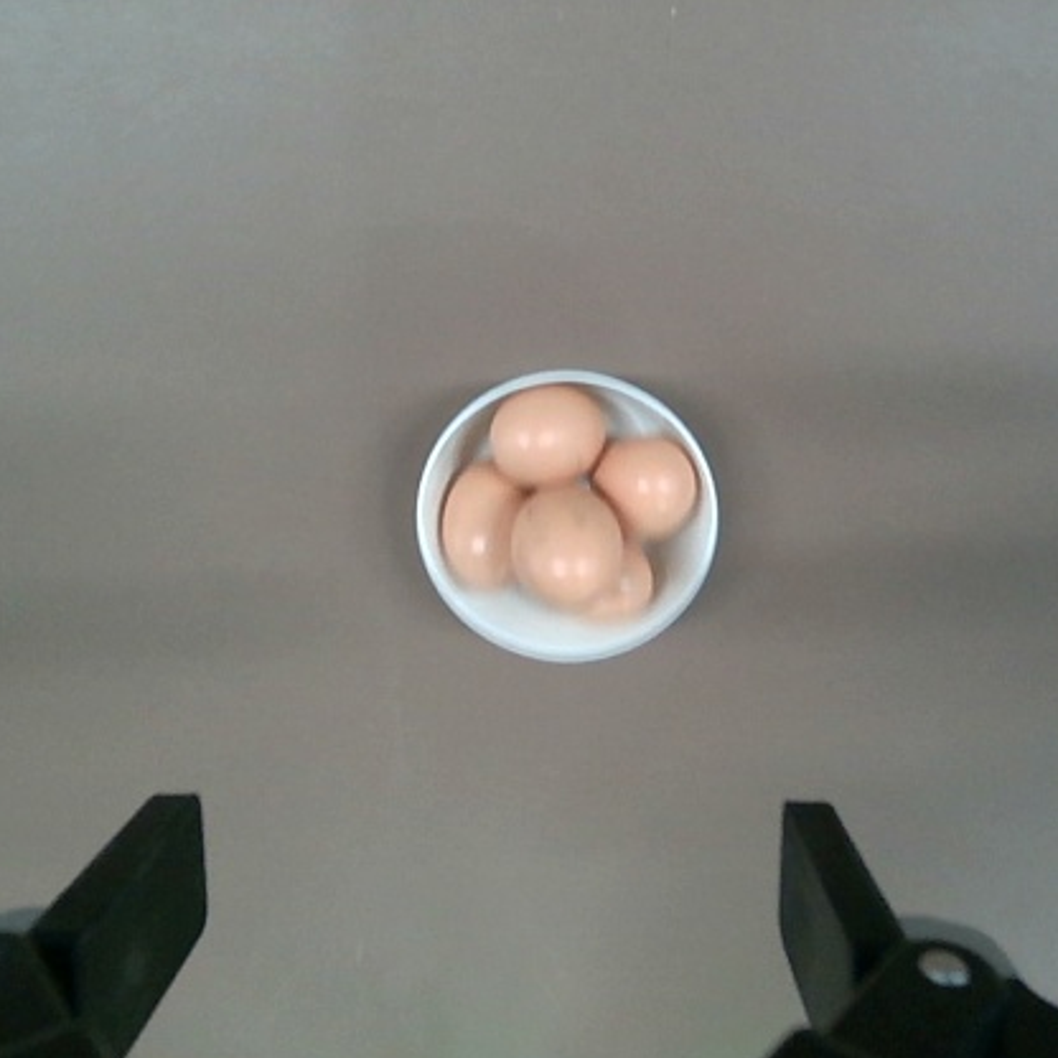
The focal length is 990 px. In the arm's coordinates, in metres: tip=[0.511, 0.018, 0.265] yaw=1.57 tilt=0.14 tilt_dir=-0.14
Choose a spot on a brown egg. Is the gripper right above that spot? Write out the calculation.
Brown egg: at (545, 428)
Spot straight below the gripper: (542, 471)
Gap right in the image ≈ 0.001 m
Gap up in the image ≈ 0.017 m
Image right, in the arm's axes = (cos(yaw), sin(yaw)) = (cos(1.57), sin(1.57)) = (0.001, 1.000)
Image up, in the arm's axes = (-sin(yaw), cos(yaw)) = (-1.000, 0.001)
Move = gap right × image right + gap up × image up = 0.001 × (0.001, 1.000) + 0.017 × (-1.000, 0.001) = (-0.017, 0.001) m
New position = tip + move = (0.511, 0.018) + (-0.017, 0.001) = (0.494, 0.019) m
Distance to move = √((-0.017)² + 0.001²) = 0.017 m
Lined up (within 0.02 m)? 0.017 < 0.02, so yes
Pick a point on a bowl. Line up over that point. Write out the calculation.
Bowl: at (512, 619)
Spot straight below the gripper: (542, 471)
Gap right in the image ≈ -0.015 m
Gap up in the image ≈ -0.067 m
Image right, in the arm's axes = (cos(yaw), sin(yaw)) = (cos(1.57), sin(1.57)) = (0.001, 1.000)
Image up, in the arm's axes = (-sin(yaw), cos(yaw)) = (-1.000, 0.001)
Move = gap right × image right + gap up × image up = -0.015 × (0.001, 1.000) + (-0.067) × (-1.000, 0.001) = (0.067, -0.015) m
New position = tip + move = (0.511, 0.018) + (0.067, -0.015) = (0.578, 0.003) m
Distance to move = √(0.067² + (-0.015)²) = 0.069 m
Already lined up (within 0.02 m)? 0.069 ≥ 0.02, so no
